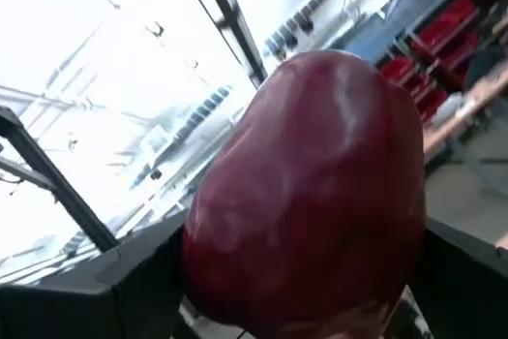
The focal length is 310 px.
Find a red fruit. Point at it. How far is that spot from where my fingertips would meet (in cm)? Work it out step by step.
Where the fingertips would meet: at (291, 220), depth ≈ 10.9 cm
Red fruit: at (309, 188), depth ≈ 7.2 cm
Forward = object depth - fingertip depth = 7.2 - 10.9 = -3.7 cm
Right of the fingertips ≈ 0.0 cm
Down from the fingertips ≈ -1.4 cm
Distance = √(forward² + right² + down²) = √((-3.7)² + 0.0² + (-1.4)²) = 4.0 cm
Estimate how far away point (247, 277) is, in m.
0.075
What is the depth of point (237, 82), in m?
4.452
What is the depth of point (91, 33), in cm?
238.6
